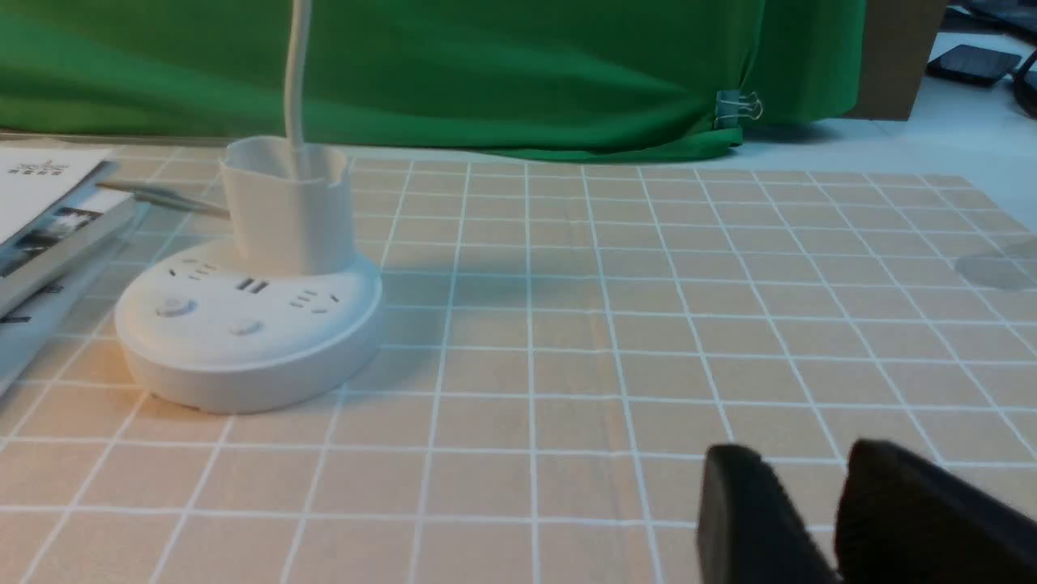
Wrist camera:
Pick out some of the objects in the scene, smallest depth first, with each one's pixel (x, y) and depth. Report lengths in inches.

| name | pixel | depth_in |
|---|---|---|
| white desk lamp | [281, 312] | 14.7 |
| book | [26, 329] | 15.8 |
| book | [83, 220] | 17.2 |
| book | [34, 182] | 18.2 |
| green cloth | [566, 79] | 24.6 |
| brown cardboard box | [899, 35] | 27.8 |

